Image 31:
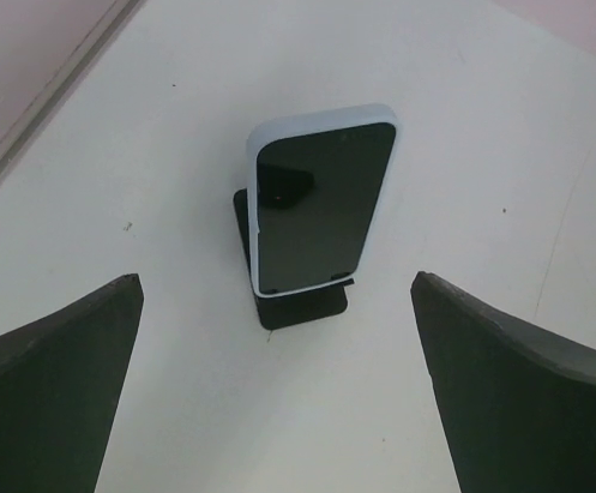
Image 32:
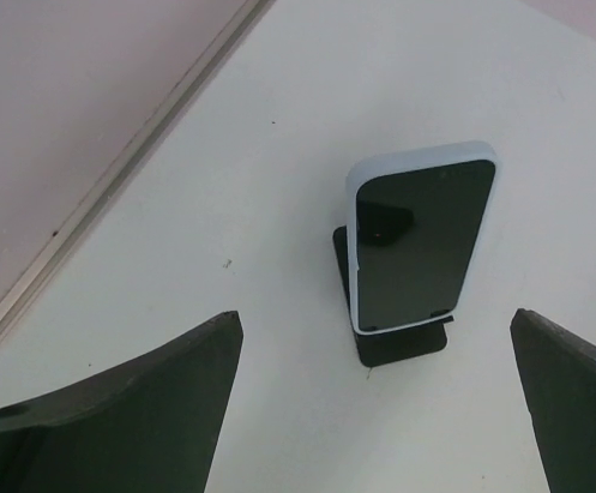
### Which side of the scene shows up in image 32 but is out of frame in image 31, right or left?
Left

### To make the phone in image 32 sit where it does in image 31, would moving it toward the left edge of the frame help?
Yes

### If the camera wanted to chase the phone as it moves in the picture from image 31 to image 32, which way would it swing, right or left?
Right

